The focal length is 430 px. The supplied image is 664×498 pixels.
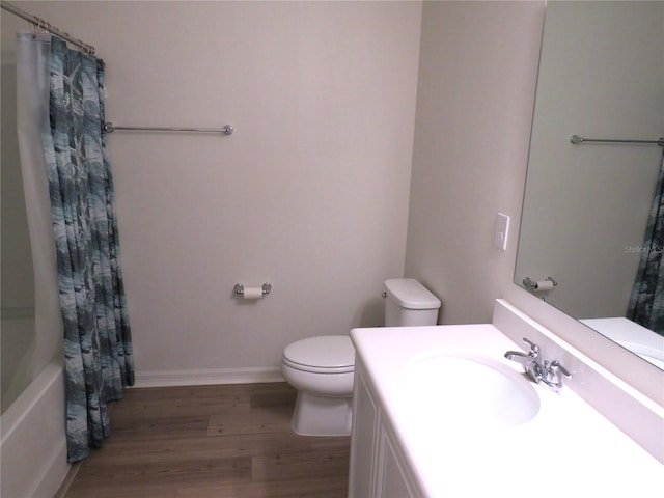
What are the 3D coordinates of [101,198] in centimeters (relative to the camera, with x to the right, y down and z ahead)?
(-115, -25, 214)

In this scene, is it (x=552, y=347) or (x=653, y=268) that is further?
(x=552, y=347)

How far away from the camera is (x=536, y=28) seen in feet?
4.51

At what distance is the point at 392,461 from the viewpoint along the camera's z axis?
1063 millimetres

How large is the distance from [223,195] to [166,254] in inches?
18.6

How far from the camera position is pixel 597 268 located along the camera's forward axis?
3.78ft

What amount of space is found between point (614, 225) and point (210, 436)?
2.00 meters

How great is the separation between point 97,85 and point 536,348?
2.20 meters

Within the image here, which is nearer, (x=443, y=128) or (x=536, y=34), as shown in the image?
(x=536, y=34)

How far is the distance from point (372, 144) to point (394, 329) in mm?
1334

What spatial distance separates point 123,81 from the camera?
88.0 inches

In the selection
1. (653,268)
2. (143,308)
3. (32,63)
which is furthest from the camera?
(143,308)

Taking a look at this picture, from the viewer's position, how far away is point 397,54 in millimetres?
2393

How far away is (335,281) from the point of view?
2.64 m

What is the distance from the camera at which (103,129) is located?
2225 mm

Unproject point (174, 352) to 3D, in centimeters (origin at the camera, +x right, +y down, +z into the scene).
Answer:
(-95, 62, 259)

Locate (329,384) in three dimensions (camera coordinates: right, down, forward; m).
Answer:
(-0.01, 0.64, 2.04)

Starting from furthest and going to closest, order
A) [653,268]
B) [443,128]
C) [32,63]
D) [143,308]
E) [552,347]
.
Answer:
[143,308]
[443,128]
[32,63]
[552,347]
[653,268]

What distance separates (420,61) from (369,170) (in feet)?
2.15

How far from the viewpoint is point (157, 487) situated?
1.86 meters

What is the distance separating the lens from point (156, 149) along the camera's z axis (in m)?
2.32

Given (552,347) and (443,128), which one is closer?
(552,347)

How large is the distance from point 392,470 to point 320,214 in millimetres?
1661
